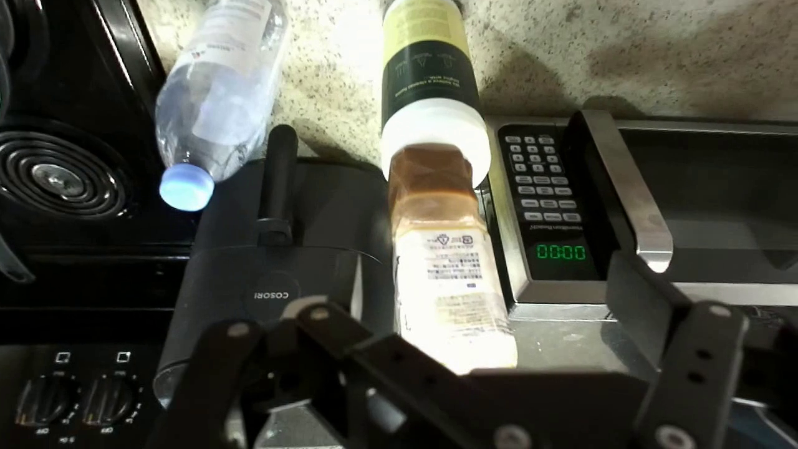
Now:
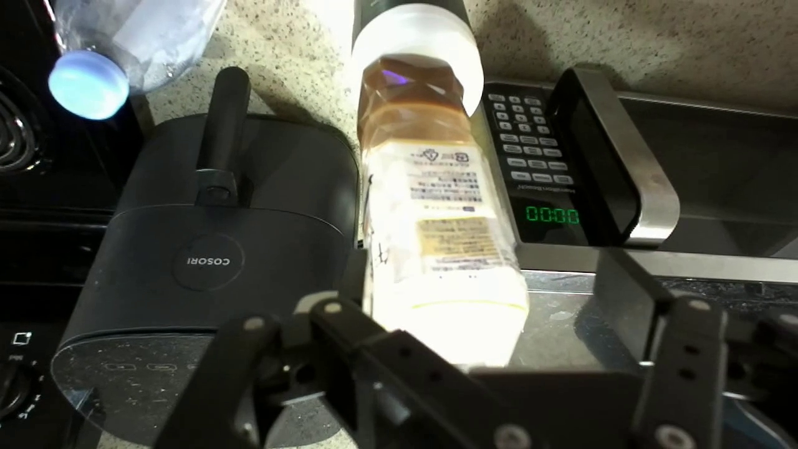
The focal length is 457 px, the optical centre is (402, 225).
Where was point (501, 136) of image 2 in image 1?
[516, 178]
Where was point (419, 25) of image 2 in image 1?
[433, 118]
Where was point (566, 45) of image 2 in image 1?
[578, 83]
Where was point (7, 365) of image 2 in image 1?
[114, 379]
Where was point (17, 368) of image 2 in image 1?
[122, 381]
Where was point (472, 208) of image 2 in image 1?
[474, 284]
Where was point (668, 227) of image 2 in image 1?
[664, 261]
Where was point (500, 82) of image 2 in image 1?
[517, 123]
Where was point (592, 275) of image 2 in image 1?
[596, 306]
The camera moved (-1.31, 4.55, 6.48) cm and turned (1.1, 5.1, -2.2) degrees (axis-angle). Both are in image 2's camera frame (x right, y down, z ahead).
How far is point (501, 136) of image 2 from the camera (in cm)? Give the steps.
Match in image 1: (516, 178)
Lens distortion: small
With the camera's turn undone = (516, 178) rotated by (-1.1, -5.1, 2.2) degrees = (475, 191)
Disparity in y = 191 - 136 = 55 px
Pixels from centre = 191 - 225 = -34 px
Depth = (focal length * move down - pixels from centre * move ahead) / disparity = (457 * 4.55 - (-34) * 6.48) / 55 = (2079.35 - (-220.32)) / 55 = 2299.67 / 55 = 41.8 cm
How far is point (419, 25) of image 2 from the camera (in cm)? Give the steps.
Match in image 1: (433, 118)
Lens distortion: small
With the camera's turn undone = (433, 118) rotated by (-1.1, -5.1, 2.2) degrees = (396, 128)
Disparity in y = 128 - 25 = 103 px
Pixels from centre = 128 - 225 = -97 px
Depth = (focal length * move down - pixels from centre * move ahead) / disparity = (457 * 4.55 - (-97) * 6.48) / 103 = (2079.35 - (-628.56)) / 103 = 2707.91 / 103 = 26.3 cm
